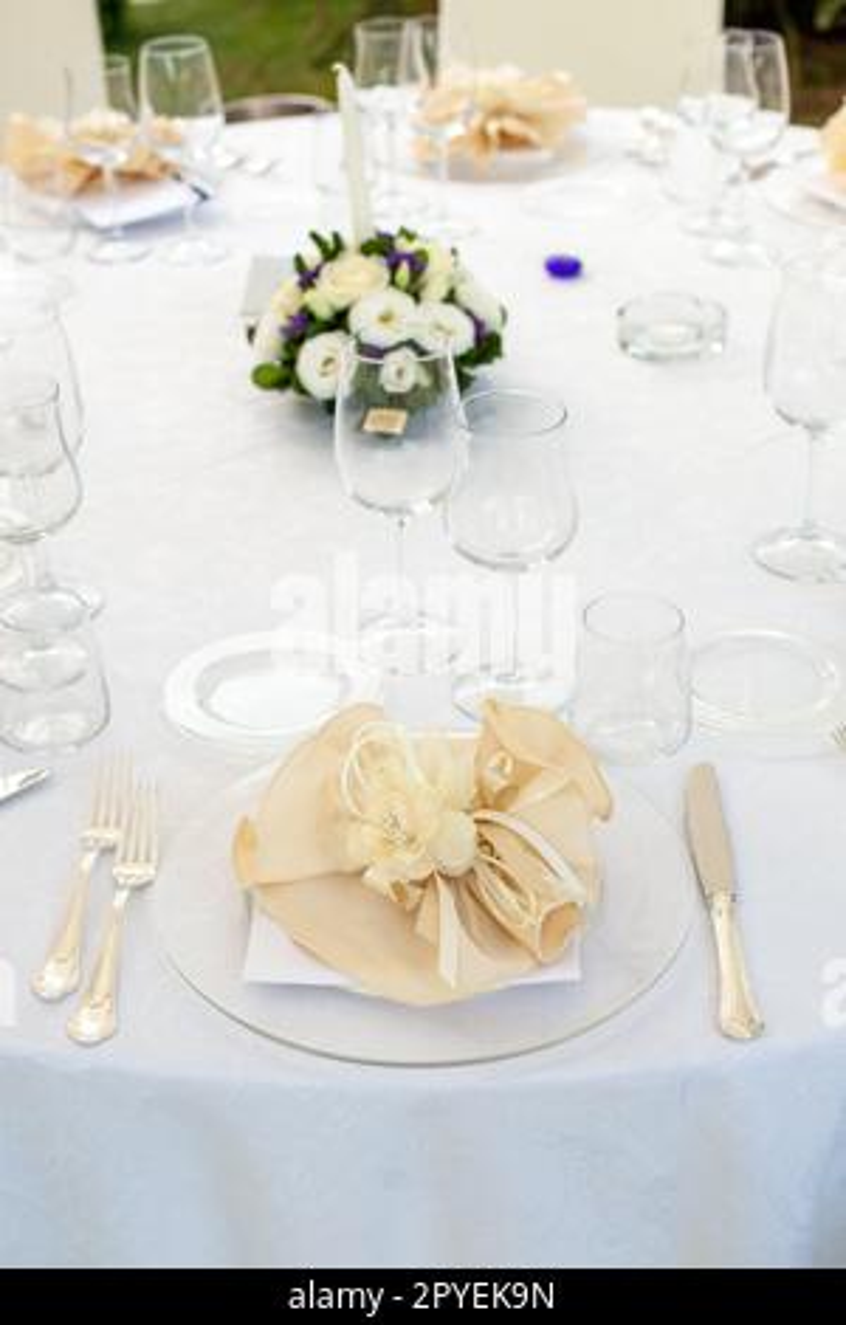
The distance separating the silver knife @ column 720, row 903 and the wine glass @ column 399, row 472 is roughly 0.4 metres.
The distance separating the beige folded napkin @ column 430, row 852 and the glass charger plate @ column 449, row 1030 is roughly 0.1 metres.
By real-world size, the winner out of the beige folded napkin @ column 430, row 852 and the glass charger plate @ column 449, row 1030 is the glass charger plate.
Along the camera's viewing axis, the wine glass @ column 399, row 472 is 1.7 metres out.
The camera is separated from the glass charger plate @ column 449, row 1030 by 1.4 metres.
